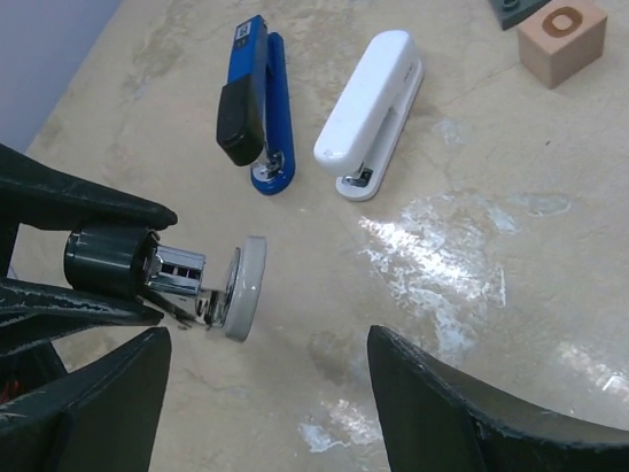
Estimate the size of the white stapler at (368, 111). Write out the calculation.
True span ~ 10.6 cm
Edges: (337, 190), (401, 30)
Span in pixels = sqrt((401 - 337)**2 + (190 - 30)**2) = 172 px
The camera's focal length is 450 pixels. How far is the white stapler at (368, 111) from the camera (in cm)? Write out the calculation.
Depth = focal length * true span / span in pixels = 450 * 10.6 / 172 = 27.7 cm
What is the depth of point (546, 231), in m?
0.24
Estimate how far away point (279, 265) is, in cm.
32.9
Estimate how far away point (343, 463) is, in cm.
26.7
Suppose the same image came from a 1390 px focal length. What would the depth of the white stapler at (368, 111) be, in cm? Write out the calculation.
Depth = focal length * true span / span in pixels = 1390 * 10.6 / 172 = 85.7 cm
